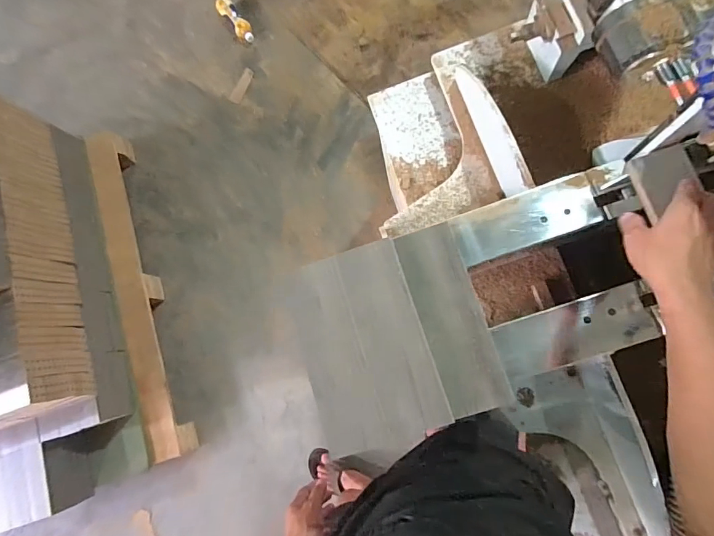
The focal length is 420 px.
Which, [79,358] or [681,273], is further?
[79,358]

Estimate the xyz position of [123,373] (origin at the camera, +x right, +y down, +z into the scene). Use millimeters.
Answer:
(-760, 341, 1367)

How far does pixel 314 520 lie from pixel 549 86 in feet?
2.826

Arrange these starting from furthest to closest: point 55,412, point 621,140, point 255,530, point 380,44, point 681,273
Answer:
point 380,44
point 255,530
point 55,412
point 621,140
point 681,273

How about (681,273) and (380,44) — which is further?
(380,44)

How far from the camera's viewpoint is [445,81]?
0.856 meters

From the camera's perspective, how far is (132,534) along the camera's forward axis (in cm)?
145.9

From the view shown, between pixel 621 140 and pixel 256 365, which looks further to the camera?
pixel 256 365

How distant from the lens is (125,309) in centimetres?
140.2

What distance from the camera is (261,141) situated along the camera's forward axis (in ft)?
5.043

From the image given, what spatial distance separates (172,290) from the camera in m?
1.502

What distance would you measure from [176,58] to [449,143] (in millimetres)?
1267

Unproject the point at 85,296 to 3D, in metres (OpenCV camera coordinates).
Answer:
(-0.858, 0.091, 1.330)

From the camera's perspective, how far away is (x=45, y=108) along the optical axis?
1.592 meters

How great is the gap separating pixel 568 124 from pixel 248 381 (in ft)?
3.980

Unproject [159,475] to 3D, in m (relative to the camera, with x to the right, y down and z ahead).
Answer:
(-0.667, 0.700, 1.416)

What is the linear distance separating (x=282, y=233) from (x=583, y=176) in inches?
41.76

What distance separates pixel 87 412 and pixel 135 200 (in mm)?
721

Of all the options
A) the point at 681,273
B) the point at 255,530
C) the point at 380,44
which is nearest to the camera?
the point at 681,273

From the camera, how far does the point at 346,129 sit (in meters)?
1.507

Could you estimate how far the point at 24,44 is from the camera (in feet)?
5.406

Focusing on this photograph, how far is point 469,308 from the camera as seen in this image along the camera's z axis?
45.1 centimetres

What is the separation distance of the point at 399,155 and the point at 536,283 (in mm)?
382
